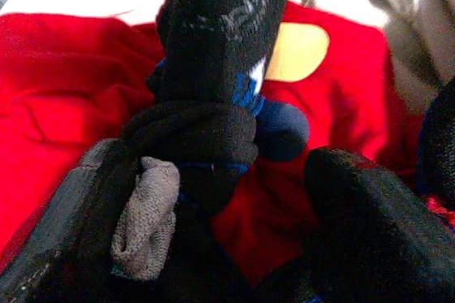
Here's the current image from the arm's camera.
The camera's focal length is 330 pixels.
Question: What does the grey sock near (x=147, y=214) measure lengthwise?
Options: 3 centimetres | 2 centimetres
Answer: 3 centimetres

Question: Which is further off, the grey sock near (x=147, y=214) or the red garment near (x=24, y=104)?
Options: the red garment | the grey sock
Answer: the red garment

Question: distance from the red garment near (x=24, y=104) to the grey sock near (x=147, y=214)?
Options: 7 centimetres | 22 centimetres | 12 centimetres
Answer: 7 centimetres

